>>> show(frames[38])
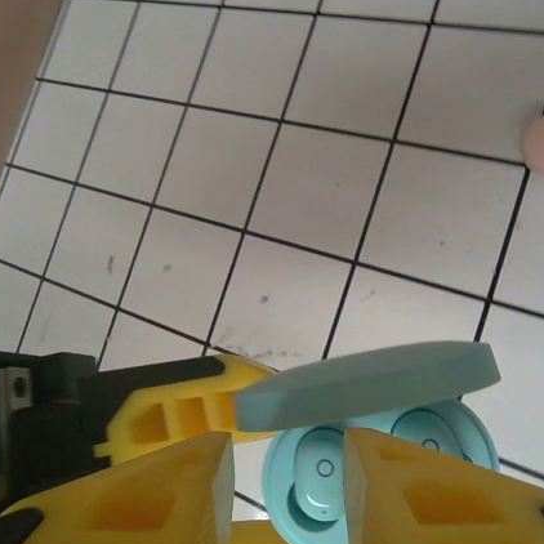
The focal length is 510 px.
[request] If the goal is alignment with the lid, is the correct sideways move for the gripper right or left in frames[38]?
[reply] right
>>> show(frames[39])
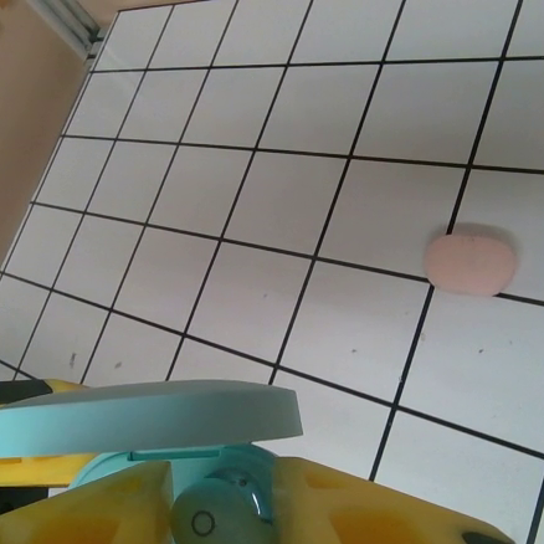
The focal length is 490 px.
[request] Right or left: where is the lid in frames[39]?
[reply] left
